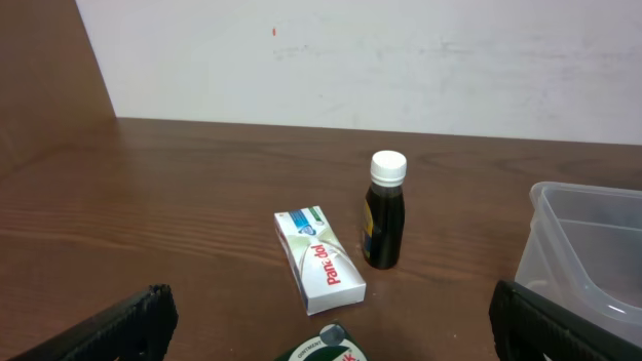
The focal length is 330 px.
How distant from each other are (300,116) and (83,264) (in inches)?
15.30

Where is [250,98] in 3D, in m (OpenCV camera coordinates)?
(-0.125, -0.145, 0.595)

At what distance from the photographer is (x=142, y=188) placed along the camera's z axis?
452 millimetres

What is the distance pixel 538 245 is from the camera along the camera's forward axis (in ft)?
0.754

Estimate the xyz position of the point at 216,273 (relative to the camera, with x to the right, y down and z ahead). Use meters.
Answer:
(-0.100, 0.089, 0.320)

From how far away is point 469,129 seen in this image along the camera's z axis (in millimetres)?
567

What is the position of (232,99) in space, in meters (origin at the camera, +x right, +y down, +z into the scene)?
(-0.158, -0.145, 0.602)

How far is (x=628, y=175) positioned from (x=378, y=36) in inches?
16.19

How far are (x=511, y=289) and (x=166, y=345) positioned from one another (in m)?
0.094

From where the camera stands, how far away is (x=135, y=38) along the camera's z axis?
56.6 centimetres

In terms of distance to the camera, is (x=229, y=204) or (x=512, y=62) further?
(x=512, y=62)

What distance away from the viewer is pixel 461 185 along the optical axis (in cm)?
44.9

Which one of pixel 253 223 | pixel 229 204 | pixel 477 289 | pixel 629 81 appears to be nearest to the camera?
pixel 477 289

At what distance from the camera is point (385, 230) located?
29.8 centimetres

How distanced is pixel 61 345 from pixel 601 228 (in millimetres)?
333

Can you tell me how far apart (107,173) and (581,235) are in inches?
22.41

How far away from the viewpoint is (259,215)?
398 millimetres

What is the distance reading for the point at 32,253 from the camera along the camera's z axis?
346 mm

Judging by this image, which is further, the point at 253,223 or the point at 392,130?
the point at 392,130

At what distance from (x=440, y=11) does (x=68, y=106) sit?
0.616 meters

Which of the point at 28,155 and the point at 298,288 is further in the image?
the point at 28,155

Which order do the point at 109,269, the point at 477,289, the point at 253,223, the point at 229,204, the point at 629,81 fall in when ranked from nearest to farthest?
the point at 477,289 < the point at 109,269 < the point at 253,223 < the point at 229,204 < the point at 629,81

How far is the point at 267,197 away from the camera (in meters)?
0.429
